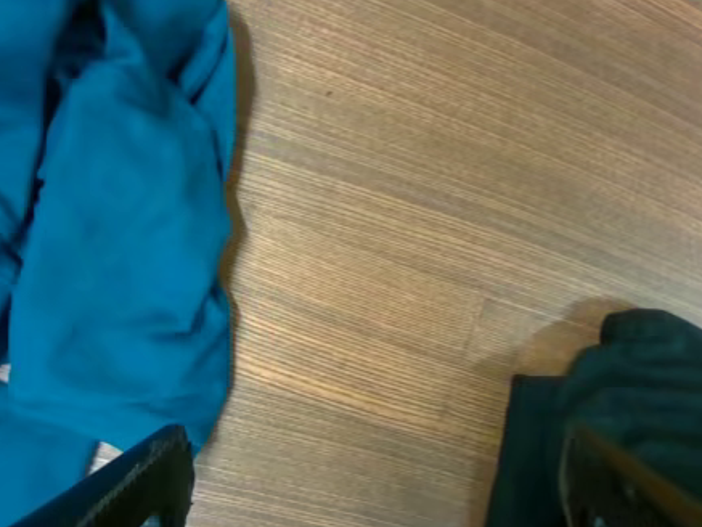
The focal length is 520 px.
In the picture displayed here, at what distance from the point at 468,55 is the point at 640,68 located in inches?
5.55

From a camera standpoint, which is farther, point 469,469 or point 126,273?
point 469,469

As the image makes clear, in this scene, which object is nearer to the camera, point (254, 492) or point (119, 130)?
point (119, 130)

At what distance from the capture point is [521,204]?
1.181 ft

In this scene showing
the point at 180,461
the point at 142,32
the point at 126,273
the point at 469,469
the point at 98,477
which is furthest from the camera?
the point at 469,469

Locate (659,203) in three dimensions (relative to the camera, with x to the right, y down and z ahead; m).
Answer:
(0.234, -0.046, 0.379)

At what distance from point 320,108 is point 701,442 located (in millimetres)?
325

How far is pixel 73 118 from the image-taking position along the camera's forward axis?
0.257 metres

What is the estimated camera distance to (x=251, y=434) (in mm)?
319

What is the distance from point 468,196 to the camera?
35.4 cm

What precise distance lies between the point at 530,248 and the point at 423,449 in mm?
155

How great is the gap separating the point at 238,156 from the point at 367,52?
0.112 meters

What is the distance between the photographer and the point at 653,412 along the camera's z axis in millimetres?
318

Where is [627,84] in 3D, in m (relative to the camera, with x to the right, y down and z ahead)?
(0.210, -0.136, 0.382)

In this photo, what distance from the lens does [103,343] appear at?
28.5 centimetres

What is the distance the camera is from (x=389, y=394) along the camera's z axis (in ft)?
1.100

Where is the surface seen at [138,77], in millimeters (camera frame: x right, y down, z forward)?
(-103, -91, 260)

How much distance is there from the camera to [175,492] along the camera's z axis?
0.091 m

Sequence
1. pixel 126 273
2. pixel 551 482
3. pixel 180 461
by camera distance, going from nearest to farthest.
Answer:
pixel 180 461, pixel 126 273, pixel 551 482

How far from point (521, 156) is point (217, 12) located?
216 mm

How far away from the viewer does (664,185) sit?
38.1cm

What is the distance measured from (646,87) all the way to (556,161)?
0.101m
